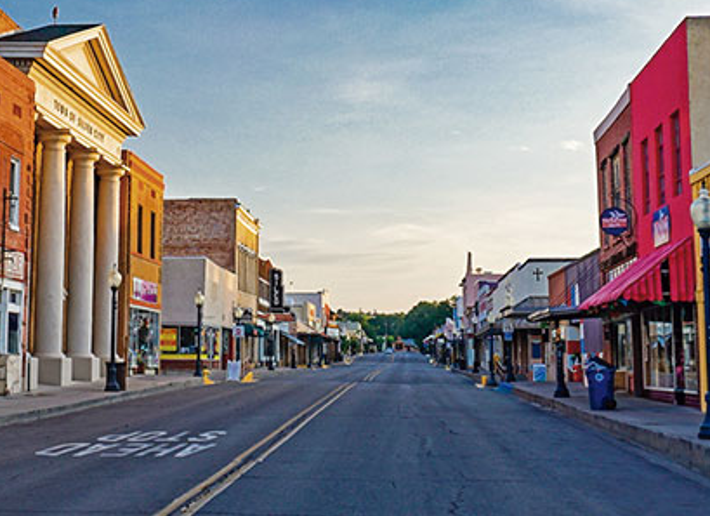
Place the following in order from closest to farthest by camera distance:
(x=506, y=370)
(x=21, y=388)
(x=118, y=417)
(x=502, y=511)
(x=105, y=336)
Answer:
(x=502, y=511)
(x=118, y=417)
(x=21, y=388)
(x=105, y=336)
(x=506, y=370)

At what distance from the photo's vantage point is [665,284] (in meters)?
29.0

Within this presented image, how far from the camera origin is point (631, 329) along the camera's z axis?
3797 centimetres

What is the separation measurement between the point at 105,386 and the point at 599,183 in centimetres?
1816

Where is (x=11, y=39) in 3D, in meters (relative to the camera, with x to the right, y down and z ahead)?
(-10.59, -6.81, 39.05)

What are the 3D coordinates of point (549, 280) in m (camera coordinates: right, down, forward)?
(10.18, 1.20, 64.23)

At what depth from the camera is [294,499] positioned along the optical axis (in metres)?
12.6

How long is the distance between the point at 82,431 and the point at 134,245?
109 ft

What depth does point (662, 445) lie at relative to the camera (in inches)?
773

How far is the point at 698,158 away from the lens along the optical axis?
2846 cm

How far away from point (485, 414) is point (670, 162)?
26.1ft

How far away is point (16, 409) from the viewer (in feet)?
92.5

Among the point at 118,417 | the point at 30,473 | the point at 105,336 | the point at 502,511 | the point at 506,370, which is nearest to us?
the point at 502,511

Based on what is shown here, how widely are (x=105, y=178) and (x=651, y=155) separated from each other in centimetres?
2371

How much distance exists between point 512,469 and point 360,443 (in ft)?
13.8

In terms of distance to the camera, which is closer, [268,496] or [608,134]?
[268,496]

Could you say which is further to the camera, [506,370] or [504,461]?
[506,370]

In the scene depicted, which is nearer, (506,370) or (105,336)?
(105,336)

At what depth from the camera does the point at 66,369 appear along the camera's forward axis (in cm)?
4182

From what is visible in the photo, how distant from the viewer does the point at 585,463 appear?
1752 centimetres

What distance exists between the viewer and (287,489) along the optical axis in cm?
1347

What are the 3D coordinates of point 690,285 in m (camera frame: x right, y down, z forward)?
(7.65, 0.66, 27.70)

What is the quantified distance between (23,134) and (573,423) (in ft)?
60.7
